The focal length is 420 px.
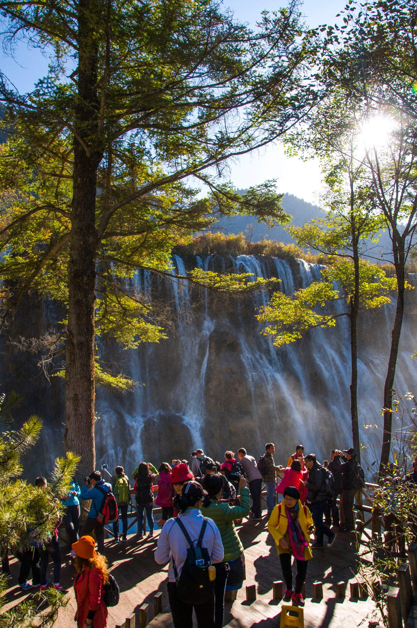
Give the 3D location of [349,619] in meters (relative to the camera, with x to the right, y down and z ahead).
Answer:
(1.52, 3.31, 4.50)

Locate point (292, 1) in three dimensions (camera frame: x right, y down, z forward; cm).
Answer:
(139, -517, 689)

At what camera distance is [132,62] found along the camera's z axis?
7.88m

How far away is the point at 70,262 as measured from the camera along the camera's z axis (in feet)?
25.5

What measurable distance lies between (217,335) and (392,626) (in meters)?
20.7

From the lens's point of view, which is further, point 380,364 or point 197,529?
point 380,364

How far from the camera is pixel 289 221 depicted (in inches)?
343

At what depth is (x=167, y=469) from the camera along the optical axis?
23.9 feet

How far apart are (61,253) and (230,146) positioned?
4728 mm

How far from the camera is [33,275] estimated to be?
8.23 metres

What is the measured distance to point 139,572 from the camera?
19.7ft

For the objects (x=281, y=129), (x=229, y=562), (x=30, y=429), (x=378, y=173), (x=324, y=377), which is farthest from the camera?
(x=324, y=377)

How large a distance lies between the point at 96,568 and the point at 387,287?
425 inches

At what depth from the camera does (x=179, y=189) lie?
920cm

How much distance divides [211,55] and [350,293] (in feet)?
25.5

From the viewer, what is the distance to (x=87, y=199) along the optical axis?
7.93m

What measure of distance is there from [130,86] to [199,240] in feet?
73.1

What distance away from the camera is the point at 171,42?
6887 millimetres

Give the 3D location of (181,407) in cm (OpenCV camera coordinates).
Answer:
(-146, 508, 2256)

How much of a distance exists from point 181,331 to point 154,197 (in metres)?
15.4

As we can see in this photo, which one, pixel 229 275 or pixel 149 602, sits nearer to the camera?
pixel 149 602

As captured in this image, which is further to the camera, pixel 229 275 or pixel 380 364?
pixel 380 364

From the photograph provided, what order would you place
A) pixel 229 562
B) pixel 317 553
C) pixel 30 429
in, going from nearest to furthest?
1. pixel 30 429
2. pixel 229 562
3. pixel 317 553
